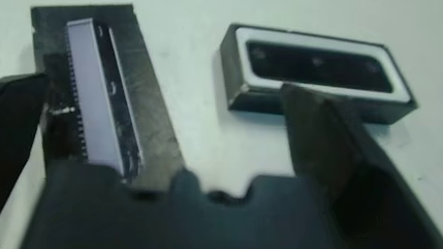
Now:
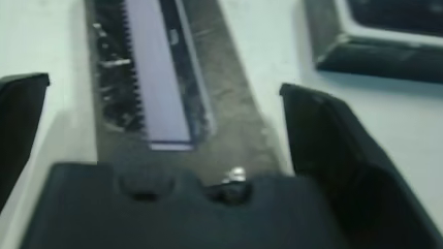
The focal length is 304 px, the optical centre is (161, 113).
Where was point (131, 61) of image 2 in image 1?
[77, 109]
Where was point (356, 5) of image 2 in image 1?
[255, 61]
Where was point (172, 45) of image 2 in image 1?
[112, 95]
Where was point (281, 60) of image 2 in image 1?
[202, 103]
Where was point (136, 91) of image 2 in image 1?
[81, 135]
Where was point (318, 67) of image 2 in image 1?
[230, 108]
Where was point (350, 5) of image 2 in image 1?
[251, 61]
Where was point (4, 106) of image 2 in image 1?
on the gripper
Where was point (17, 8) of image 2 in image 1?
out of view
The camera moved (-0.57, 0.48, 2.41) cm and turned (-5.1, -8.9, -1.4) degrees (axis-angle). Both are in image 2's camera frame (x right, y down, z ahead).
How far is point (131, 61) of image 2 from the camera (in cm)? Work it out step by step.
In image 1: (77, 109)
Lens distortion: small
Without the rotation = (77, 109) rotated by (5.1, 8.9, 1.4) degrees = (126, 81)
Parallax in y = 81 − 61 = 20 px
Pixels from centre = 81 − 113 = -32 px
Depth = (focal length × move down − pixels from centre × move ahead) / parallax = (304 × 0.48 − (-32) × 2.41) / 20 = (145.92 − (-77.12)) / 20 = 223.04 / 20 = 11.2 cm
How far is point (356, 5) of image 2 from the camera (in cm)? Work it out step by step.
In image 1: (255, 61)
Lens distortion: small
Without the rotation = (255, 61) rotated by (5.1, 8.9, 1.4) degrees = (314, 31)
Parallax in x = 314 − 356 = -42 px
Pixels from centre = 314 − 161 = 153 px
Depth = (focal length × move right − pixels from centre × move ahead) / parallax = (304 × (-0.57) − 153 × 2.41) / (-42) = (-173.28 − 368.73) / (-42) = -542.01 / (-42) = 12.9 cm
